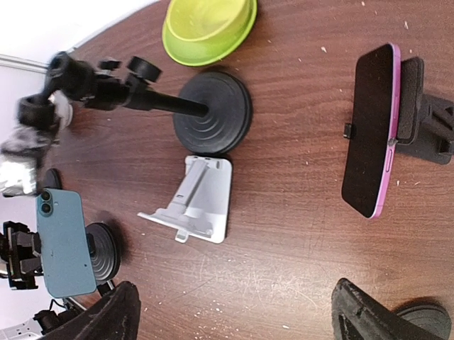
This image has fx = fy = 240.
1. how far should the hand go to the side and up or down to be in front of the dark phone at (377, 81)
0.121 m to the right, 0.087 m up.
2. How much up-down offset separates the green plate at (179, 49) from the TCP's approach line in the tool frame?
0.119 m up.
3. Distance of the green plate from the lens?
0.316 m.
4. Relative to the hand, does the blue phone at (65, 253) fall on the left or right?
Left.
5. Do we move right or left to line up with the green plate?
Left.
